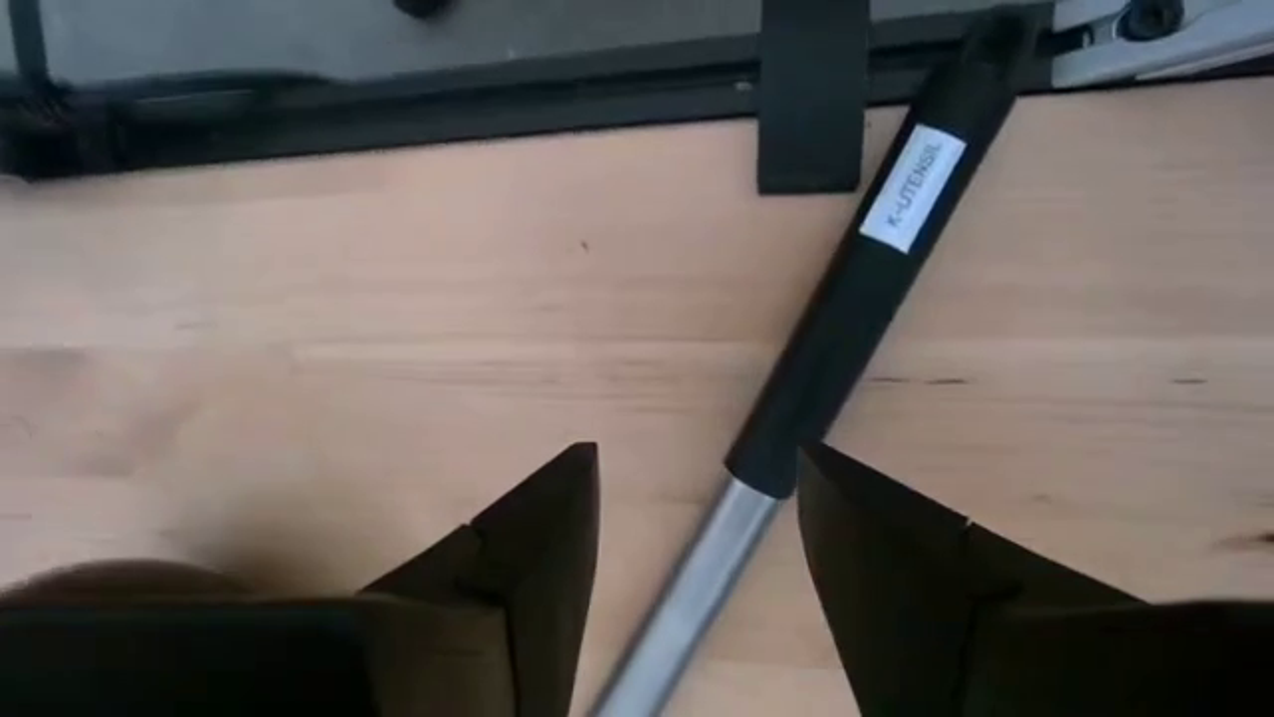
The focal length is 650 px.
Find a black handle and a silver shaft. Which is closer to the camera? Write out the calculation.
Black handle: pixel (966, 98), depth ≈ 15.2 cm
Silver shaft: pixel (643, 684), depth ≈ 18.7 cm
Comparison: 15.2 < 18.7
Closer: black handle
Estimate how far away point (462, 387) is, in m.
0.20
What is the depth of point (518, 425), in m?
0.20
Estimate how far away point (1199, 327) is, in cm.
15.3
